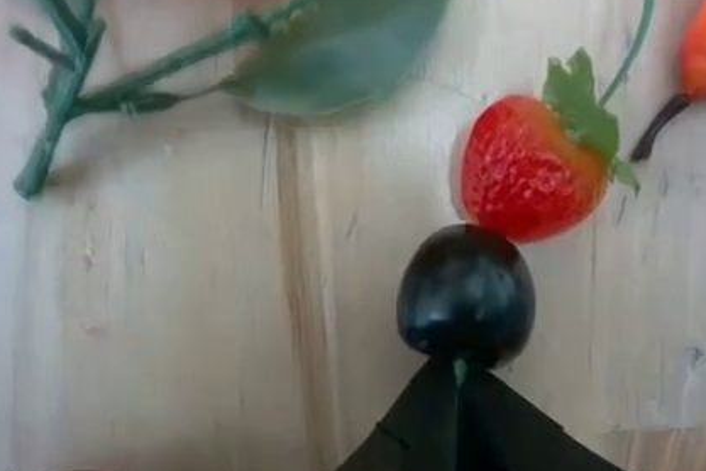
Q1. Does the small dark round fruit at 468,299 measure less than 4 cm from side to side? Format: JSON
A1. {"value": true}

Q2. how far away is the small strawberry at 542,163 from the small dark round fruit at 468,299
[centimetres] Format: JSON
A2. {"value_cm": 2.6}

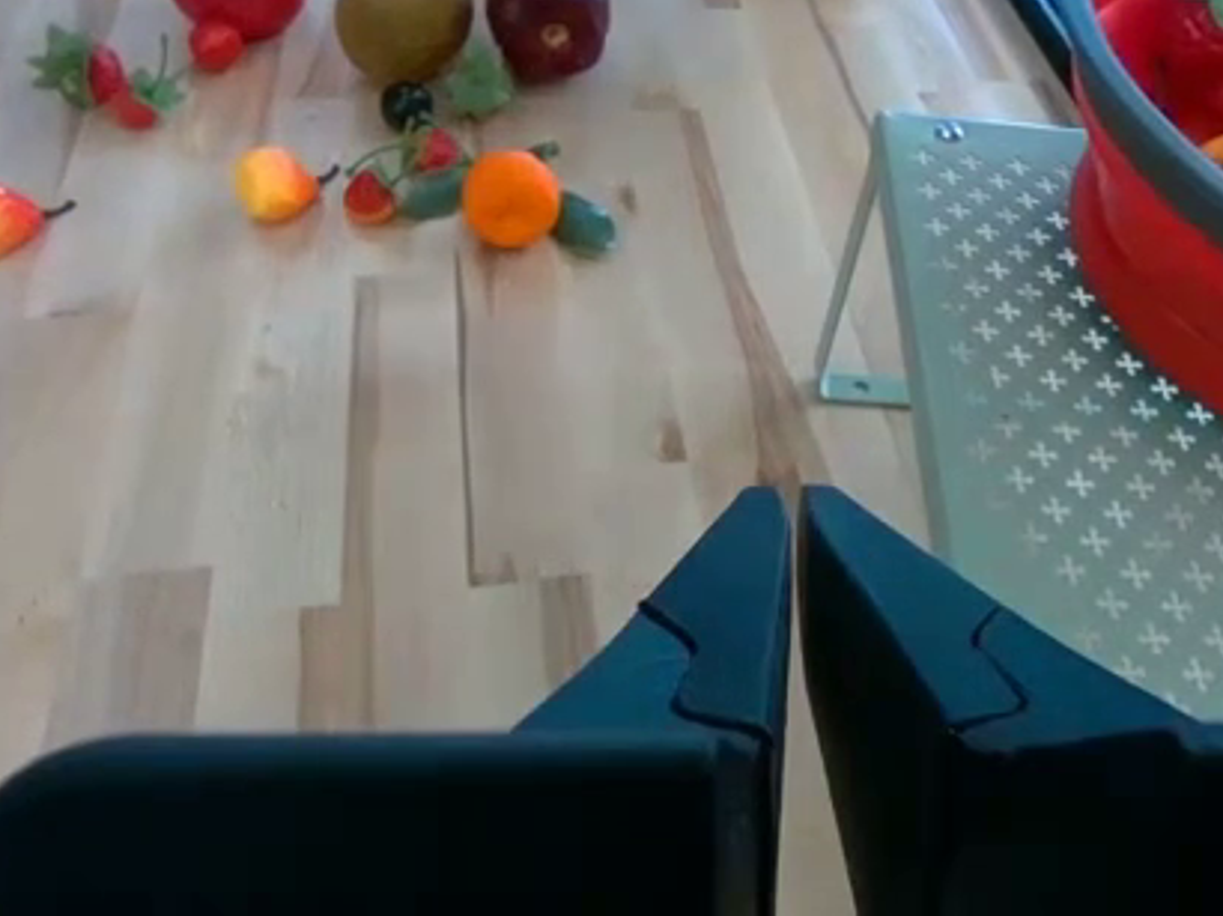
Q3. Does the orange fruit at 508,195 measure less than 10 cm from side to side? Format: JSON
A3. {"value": true}

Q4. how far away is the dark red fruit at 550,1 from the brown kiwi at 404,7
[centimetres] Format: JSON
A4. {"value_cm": 7.2}

